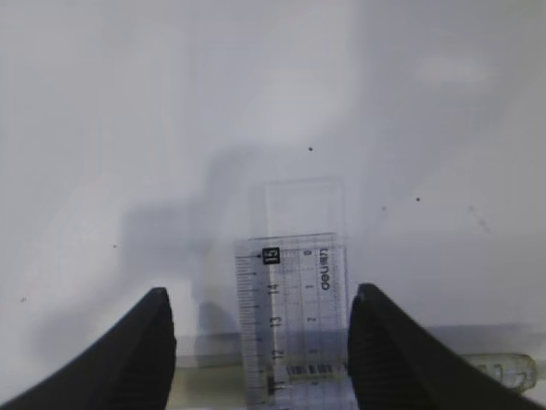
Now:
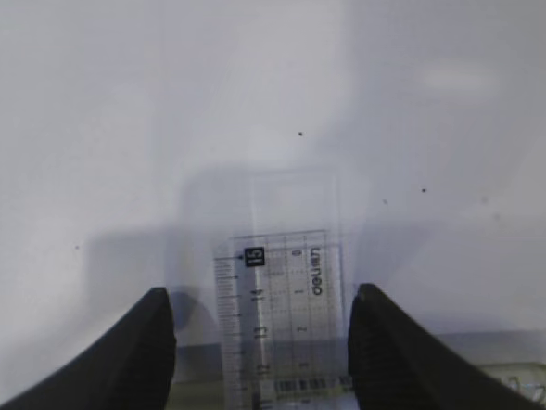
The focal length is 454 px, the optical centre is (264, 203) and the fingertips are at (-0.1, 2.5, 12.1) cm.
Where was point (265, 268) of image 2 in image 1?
[280, 265]
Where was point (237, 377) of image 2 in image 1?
[255, 360]
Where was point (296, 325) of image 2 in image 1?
[306, 315]
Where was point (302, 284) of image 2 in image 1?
[312, 280]
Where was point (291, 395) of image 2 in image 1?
[302, 378]
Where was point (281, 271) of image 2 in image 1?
[294, 268]
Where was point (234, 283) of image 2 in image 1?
[252, 278]
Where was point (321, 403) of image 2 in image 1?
[328, 385]
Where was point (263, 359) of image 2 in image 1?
[278, 345]
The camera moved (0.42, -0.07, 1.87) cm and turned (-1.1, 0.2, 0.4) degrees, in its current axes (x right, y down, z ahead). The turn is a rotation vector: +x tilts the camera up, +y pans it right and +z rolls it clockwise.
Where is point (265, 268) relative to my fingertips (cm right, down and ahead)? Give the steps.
Same point in image 1: (280, 265)
Lens distortion: small
Without the rotation = (280, 265) rotated by (1.1, -0.2, -0.4) degrees = (279, 256)
Parallax in x = 279 - 265 = 14 px
Pixels from centre = 279 - 264 = 15 px
Depth = (focal length * move right - pixels from centre * move ahead) / parallax = (454 * 0.42 - 15 * 1.87) / 14 = (190.68 - 28.05) / 14 = 162.63 / 14 = 11.6 cm
Right of the camera = (x - centre x) * depth / focal length = (265 - 264) * 11.6 / 454 = 0.0 cm
Down from the camera = (y - centre y) * depth / focal length = (268 - 203) * 11.6 / 454 = 1.7 cm
From the fingertips = (right, down, depth) - fingertips = (0.0, 1.7, 11.6) - (-0.1, 2.5, 12.1) = (0.1, -0.8, -0.5) cm
Is that point where the fingertips would close? maybe
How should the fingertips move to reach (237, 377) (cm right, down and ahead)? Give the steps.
Same point in image 1: (255, 360)
Lens distortion: small
Without the rotation = (255, 360) rotated by (1.1, -0.2, -0.4) degrees = (255, 350)
Parallax in y = 350 - 377 = -27 px
Pixels from centre = 350 - 203 = 147 px
Depth = (focal length * move down - pixels from centre * move ahead) / parallax = (454 * (-0.07) - 147 * 1.87) / (-27) = (-31.78 - 274.89) / (-27) = -306.67 / (-27) = 11.4 cm
Right of the camera = (x - centre x) * depth / focal length = (237 - 264) * 11.4 / 454 = -0.7 cm
Down from the camera = (y - centre y) * depth / focal length = (377 - 203) * 11.4 / 454 = 4.4 cm
From the fingertips = (right, down, depth) - fingertips = (-0.7, 4.4, 11.4) - (-0.1, 2.5, 12.1) = (-0.6, 1.9, -0.7) cm
Is that point where the fingertips would close? maybe
